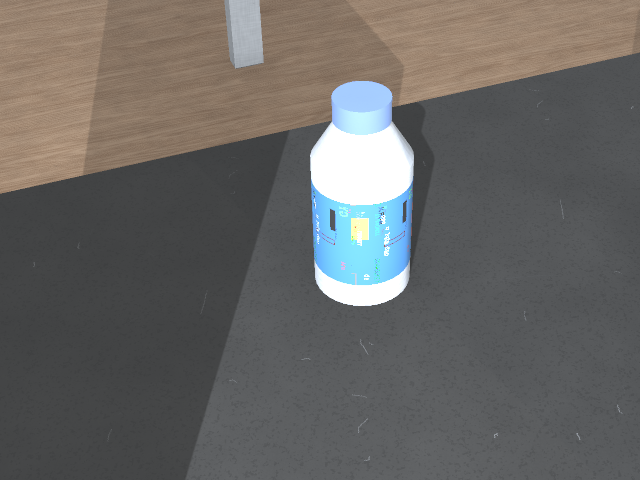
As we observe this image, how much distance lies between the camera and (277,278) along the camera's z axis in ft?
1.840

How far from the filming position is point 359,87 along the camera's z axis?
0.495 meters

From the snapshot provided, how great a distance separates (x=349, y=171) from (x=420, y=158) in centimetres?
16.8

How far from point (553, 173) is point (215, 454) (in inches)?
11.65

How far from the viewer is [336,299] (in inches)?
21.43

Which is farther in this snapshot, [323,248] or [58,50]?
[58,50]

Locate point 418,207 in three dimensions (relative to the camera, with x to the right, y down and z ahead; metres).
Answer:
(0.060, -0.020, 0.608)

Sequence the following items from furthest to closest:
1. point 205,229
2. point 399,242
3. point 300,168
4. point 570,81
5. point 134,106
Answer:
point 134,106 → point 570,81 → point 300,168 → point 205,229 → point 399,242

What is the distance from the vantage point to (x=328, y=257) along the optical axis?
529 mm

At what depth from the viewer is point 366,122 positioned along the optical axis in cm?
48.1

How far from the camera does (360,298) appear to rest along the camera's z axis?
1.765 feet

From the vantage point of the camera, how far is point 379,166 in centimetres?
49.0

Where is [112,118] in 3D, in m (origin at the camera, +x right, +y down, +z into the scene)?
(-0.415, -0.243, 1.984)

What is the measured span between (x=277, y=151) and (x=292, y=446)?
24.9 centimetres

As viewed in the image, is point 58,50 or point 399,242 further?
point 58,50

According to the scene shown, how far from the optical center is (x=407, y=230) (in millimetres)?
526

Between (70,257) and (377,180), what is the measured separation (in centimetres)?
20.0

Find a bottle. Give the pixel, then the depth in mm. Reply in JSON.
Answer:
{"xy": [362, 198], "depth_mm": 495}
